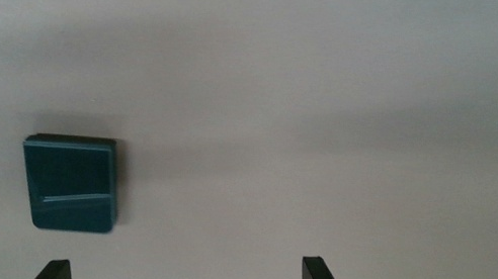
1. Would you mind estimating how wide the phone is? Use mm.
71 mm
